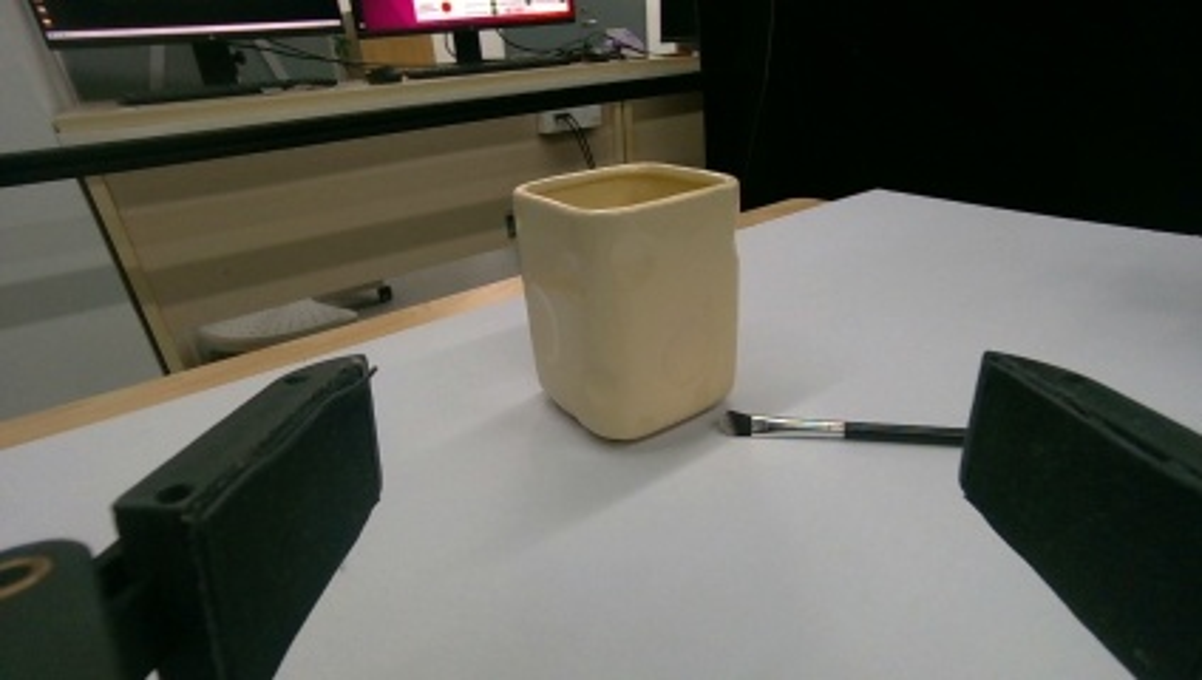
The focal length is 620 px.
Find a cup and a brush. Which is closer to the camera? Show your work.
Cup: at (630, 298), depth: about 24.5 cm
Brush: at (846, 429), depth: about 27.3 cm
Comparison: 24.5 < 27.3
Answer: cup
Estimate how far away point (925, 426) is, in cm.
26.9
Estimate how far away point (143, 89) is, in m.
1.670
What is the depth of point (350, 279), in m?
1.421
